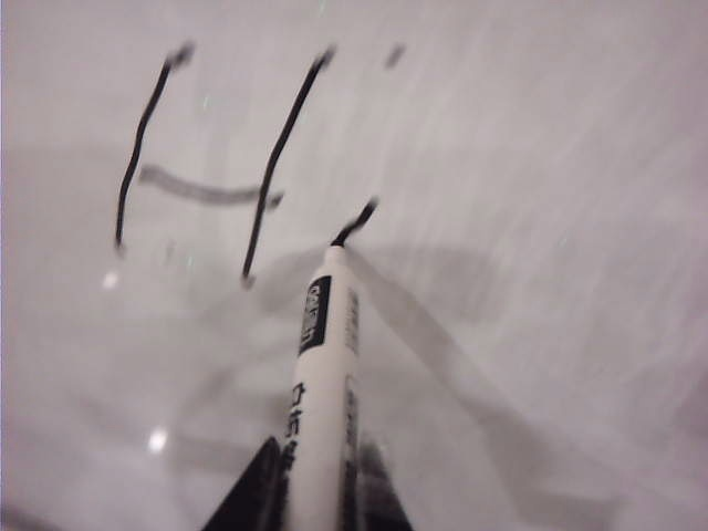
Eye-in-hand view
Which one is more distant from the lens: the surface at [370, 401] or the surface at [122, 450]? -> surface at [122, 450]
The surface at [38, 93] — depth, in inches? -> 6.7
Any idea how far the surface at [38, 93] is from the surface at [247, 42], in inches? -> 3.1
Camera-to-surface at [247, 42] range, in inches? -> 5.8
closer one? the surface at [666, 53] / the surface at [162, 134] -> surface at [666, 53]
Based on this photo, what's the distance between the surface at [162, 134] and the surface at [666, 53], in inches? -> 5.8
